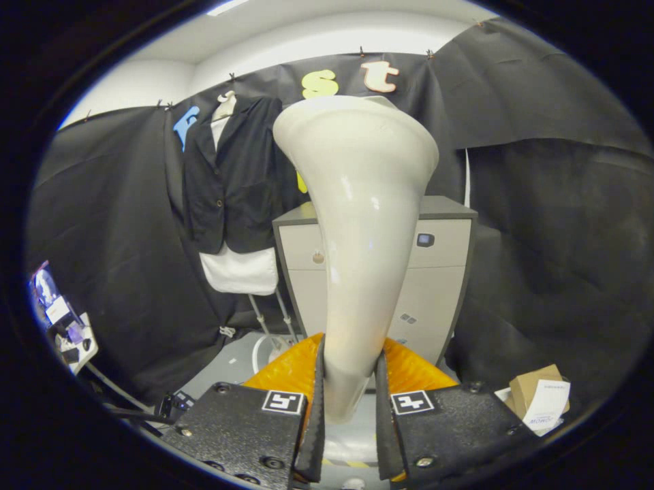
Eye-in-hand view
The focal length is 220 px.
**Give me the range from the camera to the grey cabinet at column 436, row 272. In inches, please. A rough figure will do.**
Depth: 22 inches.

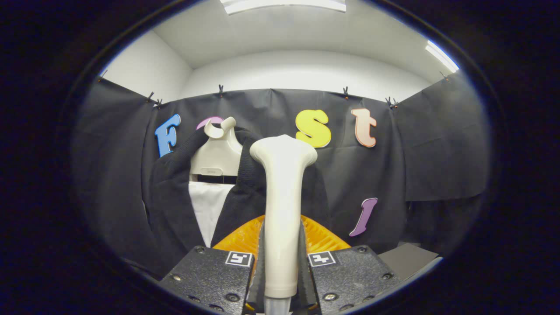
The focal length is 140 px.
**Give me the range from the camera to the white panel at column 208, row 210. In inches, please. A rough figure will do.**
Depth: 8 inches.

